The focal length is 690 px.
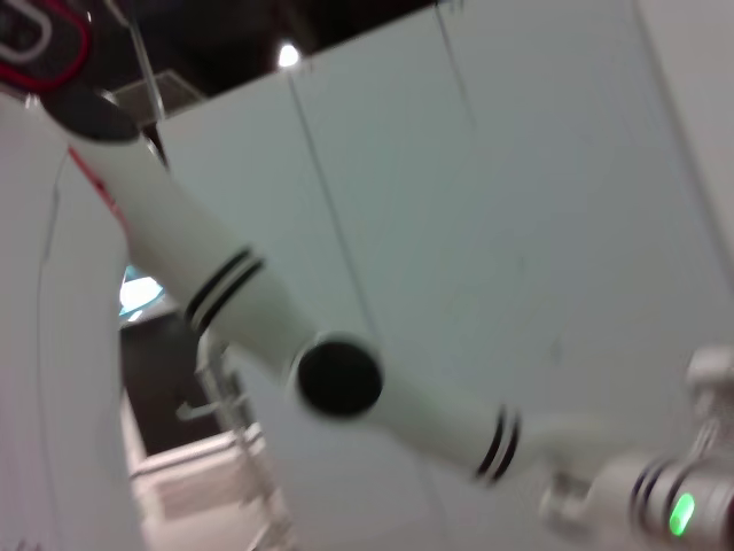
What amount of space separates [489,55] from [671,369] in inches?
27.42

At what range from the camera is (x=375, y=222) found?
4.750 feet

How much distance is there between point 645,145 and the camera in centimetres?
130.9

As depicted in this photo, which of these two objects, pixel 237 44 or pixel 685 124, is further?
pixel 237 44

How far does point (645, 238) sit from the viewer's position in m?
1.320

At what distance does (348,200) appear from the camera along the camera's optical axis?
4.782ft

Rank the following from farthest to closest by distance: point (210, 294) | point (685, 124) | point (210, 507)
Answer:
point (210, 507), point (685, 124), point (210, 294)

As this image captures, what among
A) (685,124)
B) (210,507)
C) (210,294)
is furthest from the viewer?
(210,507)

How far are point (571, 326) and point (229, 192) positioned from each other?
77.0 cm

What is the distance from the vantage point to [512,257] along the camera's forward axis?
4.552 feet

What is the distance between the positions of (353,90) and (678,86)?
2.029ft

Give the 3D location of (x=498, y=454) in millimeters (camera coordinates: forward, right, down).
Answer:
(484, 86, 122)

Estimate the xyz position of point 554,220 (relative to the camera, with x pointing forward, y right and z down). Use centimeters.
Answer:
(136.3, 35.3, -11.2)

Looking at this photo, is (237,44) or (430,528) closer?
(430,528)

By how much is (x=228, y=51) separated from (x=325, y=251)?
3441mm

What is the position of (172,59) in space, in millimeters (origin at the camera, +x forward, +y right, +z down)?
(4317, -1245, -1352)

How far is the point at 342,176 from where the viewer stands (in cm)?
145.9

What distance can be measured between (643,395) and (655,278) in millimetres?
223

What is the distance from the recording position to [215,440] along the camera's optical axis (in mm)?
4547

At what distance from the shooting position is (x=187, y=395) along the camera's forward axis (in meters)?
4.524

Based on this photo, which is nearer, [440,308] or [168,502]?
[440,308]

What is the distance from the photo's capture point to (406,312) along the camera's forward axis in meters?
1.445

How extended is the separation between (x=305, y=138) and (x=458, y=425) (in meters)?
1.092
